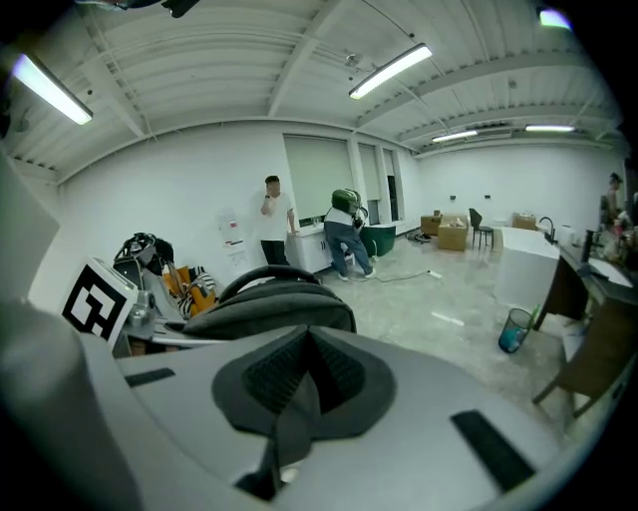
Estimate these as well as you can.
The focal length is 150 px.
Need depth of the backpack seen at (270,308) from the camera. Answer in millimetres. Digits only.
164
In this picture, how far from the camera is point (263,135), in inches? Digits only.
72.7
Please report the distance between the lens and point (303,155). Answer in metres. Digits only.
2.339
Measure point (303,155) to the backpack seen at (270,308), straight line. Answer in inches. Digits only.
112.0
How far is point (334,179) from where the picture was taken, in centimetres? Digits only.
270.6
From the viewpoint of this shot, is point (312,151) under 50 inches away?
Nope
